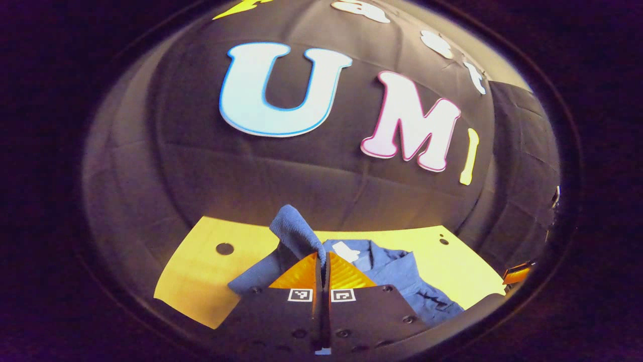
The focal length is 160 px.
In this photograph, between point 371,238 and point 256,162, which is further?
point 371,238

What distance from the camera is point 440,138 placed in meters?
0.41

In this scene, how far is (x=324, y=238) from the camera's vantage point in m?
0.49

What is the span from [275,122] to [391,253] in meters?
0.53

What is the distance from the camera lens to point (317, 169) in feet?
1.36

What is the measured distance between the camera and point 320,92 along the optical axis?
1.053 feet

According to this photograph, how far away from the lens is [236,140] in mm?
344

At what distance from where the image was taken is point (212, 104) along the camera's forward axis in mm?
284

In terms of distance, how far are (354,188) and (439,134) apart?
0.36 m

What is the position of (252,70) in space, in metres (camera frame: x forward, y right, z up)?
(0.261, -0.164, 0.310)

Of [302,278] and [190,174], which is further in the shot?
[190,174]

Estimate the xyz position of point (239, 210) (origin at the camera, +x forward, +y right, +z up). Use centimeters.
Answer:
(44.5, -25.3, -8.7)

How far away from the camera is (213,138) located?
0.33 metres

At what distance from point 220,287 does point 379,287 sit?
37.2 centimetres

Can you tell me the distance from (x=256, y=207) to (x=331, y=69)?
477mm

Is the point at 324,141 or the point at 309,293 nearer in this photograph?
the point at 309,293

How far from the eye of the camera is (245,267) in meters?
0.33
